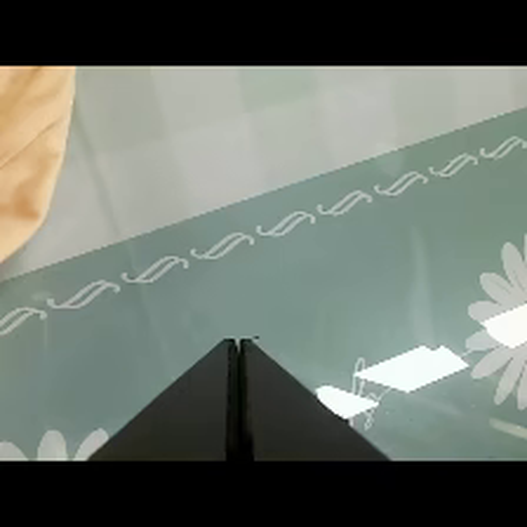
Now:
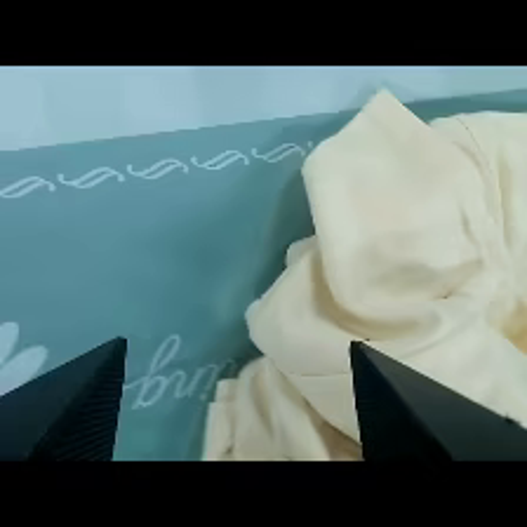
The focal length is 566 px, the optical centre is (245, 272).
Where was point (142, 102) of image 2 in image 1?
[214, 189]
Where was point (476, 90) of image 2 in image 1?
out of view
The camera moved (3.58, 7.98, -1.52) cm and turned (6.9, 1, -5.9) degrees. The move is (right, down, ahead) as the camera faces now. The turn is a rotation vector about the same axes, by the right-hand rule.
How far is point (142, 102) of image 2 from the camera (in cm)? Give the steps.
In image 1: (214, 189)
Lens distortion: small
With the camera's turn undone = (214, 189) rotated by (-6.9, -1, 5.9) degrees = (210, 254)
Disparity in y = 254 - 102 = 152 px
Pixels from centre = 254 - 272 = -18 px
Depth = (focal length * move down - pixels from centre * move ahead) / disparity = (566 * 7.98 - (-18) * (-1.52)) / 152 = (4516.68 - 27.36) / 152 = 4489.32 / 152 = 29.5 cm
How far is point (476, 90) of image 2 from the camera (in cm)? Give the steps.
In image 1: out of view, so can't triangulate
Estimated depth ≈ 35.8 cm
